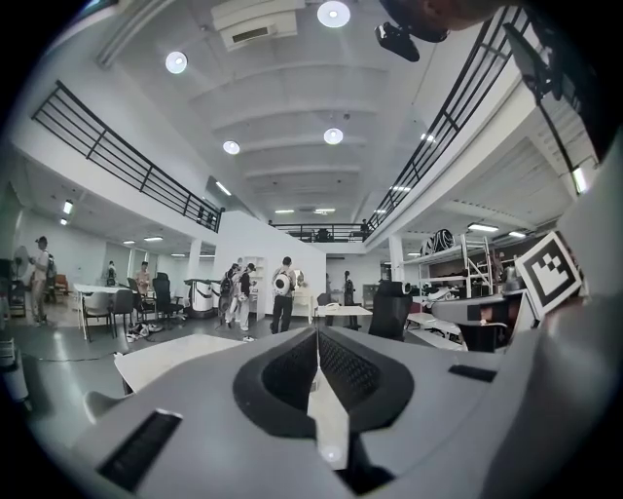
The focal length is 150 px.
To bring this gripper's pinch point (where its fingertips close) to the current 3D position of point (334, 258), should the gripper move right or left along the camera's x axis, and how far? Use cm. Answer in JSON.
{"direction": "right", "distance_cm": 82.5}

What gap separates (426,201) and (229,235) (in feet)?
18.08

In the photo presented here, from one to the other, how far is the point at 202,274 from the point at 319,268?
5.39 m

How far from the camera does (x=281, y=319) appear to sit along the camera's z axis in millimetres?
3043

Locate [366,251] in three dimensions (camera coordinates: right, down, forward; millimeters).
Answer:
(2036, 55, 5389)

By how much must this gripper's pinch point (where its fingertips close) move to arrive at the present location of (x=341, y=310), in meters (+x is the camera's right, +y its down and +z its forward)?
(0.385, 0.784, 1.833)

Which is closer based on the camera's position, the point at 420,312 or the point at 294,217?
the point at 420,312

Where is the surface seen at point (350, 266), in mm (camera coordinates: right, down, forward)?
(1464, 621, 5537)

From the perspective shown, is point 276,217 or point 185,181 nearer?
point 185,181

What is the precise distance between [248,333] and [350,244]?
4502 mm

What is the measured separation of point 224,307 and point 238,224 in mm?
2807

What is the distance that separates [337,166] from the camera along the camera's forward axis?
5360mm

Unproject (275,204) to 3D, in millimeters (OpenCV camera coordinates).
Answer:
(-2091, -2621, 7937)

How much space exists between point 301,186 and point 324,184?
1116 millimetres

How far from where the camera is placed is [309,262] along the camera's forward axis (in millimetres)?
4376

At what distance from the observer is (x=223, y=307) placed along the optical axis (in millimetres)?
3234

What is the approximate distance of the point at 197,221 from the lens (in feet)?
13.44

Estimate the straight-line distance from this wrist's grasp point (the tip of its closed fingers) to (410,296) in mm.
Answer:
1622

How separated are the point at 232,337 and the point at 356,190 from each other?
7122 millimetres

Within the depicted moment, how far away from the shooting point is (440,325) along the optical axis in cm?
175.6

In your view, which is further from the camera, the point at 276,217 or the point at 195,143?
the point at 276,217

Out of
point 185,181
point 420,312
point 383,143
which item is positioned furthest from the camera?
point 383,143

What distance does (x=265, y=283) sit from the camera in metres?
4.17

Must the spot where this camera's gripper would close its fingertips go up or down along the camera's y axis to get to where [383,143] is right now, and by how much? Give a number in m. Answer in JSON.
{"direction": "up", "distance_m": 3.595}

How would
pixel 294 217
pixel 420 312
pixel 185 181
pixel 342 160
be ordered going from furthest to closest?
pixel 294 217
pixel 342 160
pixel 185 181
pixel 420 312

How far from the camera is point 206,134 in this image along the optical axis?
345.4cm

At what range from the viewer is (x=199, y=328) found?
247.9cm
